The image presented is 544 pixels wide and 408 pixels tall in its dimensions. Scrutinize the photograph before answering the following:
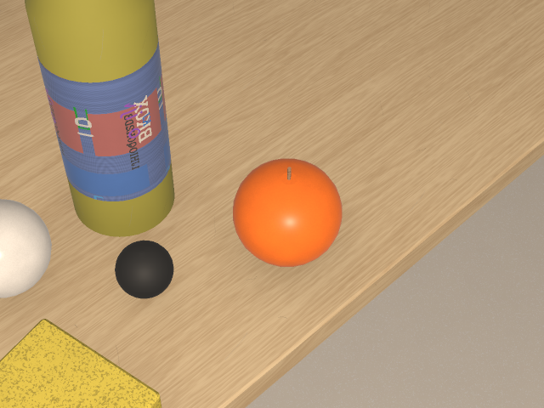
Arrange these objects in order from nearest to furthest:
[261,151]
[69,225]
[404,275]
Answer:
[69,225]
[261,151]
[404,275]

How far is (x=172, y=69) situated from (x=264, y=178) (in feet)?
0.711

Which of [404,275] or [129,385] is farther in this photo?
[404,275]

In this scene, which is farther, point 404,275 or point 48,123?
point 404,275

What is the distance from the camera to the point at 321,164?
2.250 ft

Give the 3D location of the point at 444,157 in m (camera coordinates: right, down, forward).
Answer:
(0.138, -0.037, 0.693)

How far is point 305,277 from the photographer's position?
615 millimetres

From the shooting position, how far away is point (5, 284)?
0.563 meters

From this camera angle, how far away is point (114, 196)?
60.1cm

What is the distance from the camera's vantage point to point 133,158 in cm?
57.9

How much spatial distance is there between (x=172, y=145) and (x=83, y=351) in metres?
0.209

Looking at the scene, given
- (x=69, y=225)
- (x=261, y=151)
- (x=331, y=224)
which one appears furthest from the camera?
(x=261, y=151)

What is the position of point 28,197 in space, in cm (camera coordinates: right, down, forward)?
(-18.5, -0.5, 65.9)

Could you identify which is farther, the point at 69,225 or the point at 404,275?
the point at 404,275

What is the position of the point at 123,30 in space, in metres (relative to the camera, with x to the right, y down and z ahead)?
(-0.086, -0.101, 0.501)

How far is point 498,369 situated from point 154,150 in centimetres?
110.5

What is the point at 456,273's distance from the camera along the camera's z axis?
1.663m

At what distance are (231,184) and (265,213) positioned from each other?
103 mm

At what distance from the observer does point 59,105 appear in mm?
547

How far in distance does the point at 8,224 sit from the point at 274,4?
370mm

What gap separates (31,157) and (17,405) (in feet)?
0.760

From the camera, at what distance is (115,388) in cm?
52.8

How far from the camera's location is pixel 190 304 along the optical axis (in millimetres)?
598
